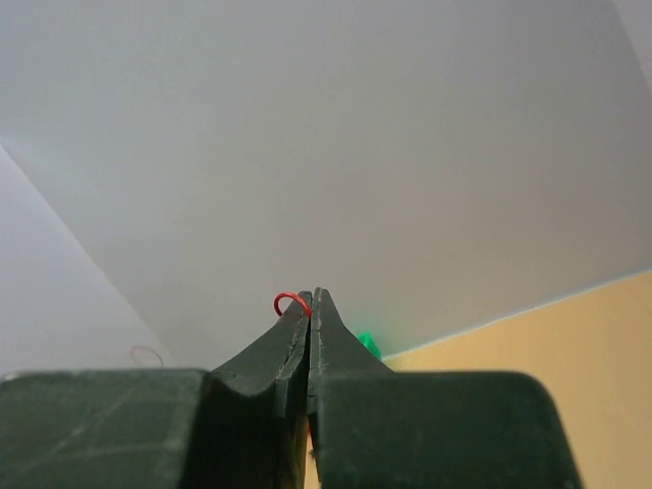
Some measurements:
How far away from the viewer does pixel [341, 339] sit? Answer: 9.6 cm
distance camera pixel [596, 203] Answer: 66.9 cm
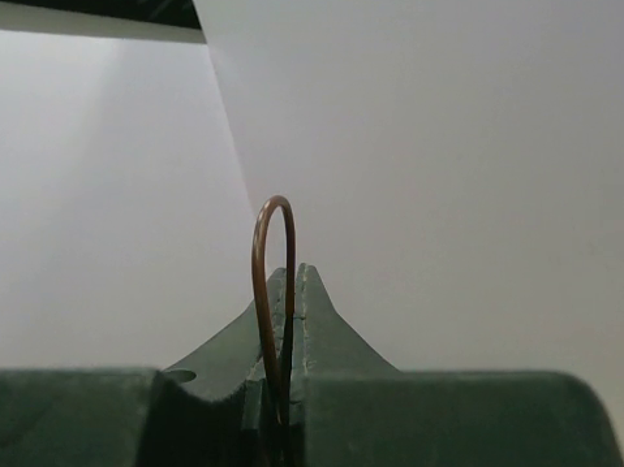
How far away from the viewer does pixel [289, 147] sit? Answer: 104.5 cm
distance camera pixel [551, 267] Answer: 72.4 cm
